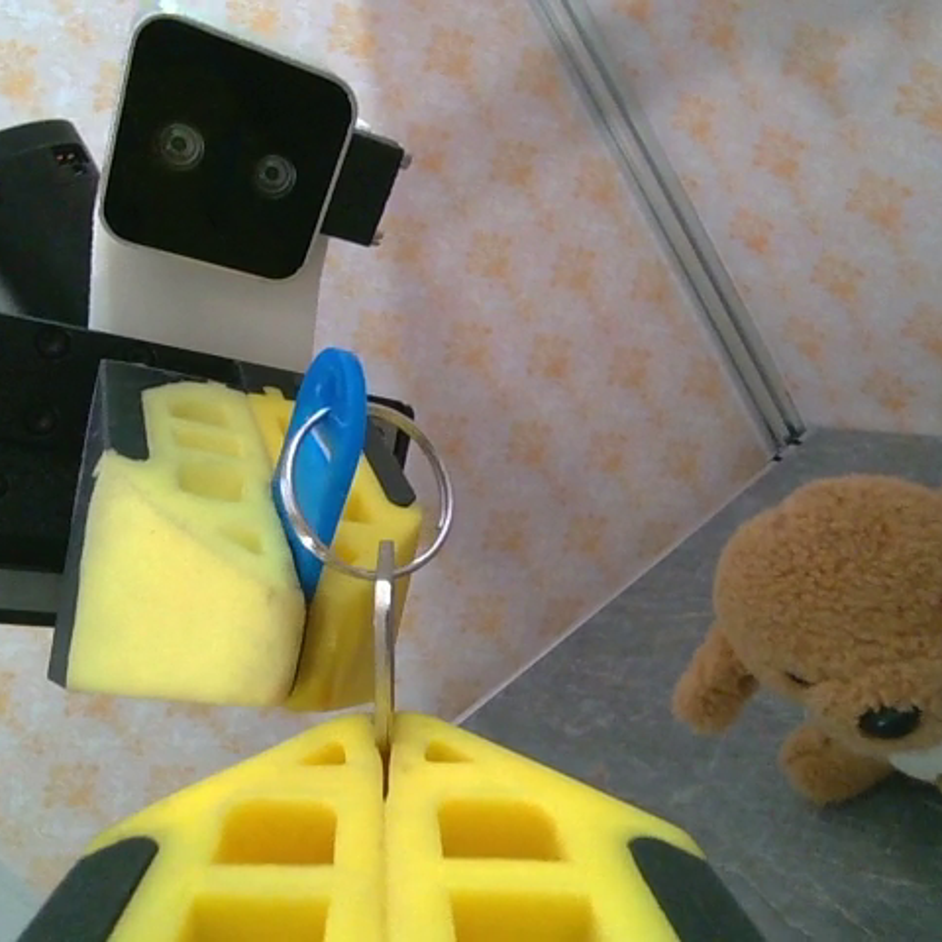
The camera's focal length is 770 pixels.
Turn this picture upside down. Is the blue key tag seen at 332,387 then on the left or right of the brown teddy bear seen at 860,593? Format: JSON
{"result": "right"}
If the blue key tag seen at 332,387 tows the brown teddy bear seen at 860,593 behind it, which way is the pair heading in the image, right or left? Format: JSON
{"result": "left"}
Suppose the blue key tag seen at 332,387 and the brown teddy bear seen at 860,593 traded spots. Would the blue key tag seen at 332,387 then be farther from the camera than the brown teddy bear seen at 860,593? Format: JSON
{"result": "yes"}
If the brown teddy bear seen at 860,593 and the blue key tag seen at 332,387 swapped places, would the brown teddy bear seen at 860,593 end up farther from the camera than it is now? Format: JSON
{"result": "no"}
